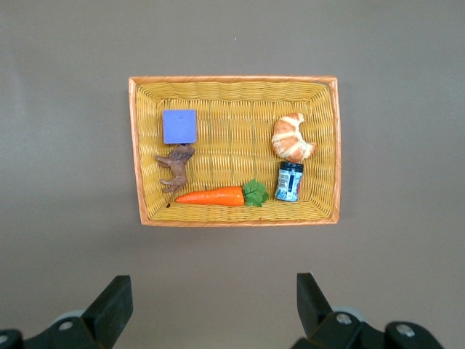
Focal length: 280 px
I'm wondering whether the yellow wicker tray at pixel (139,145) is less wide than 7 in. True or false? false
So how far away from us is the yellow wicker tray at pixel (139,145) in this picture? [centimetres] 53.2
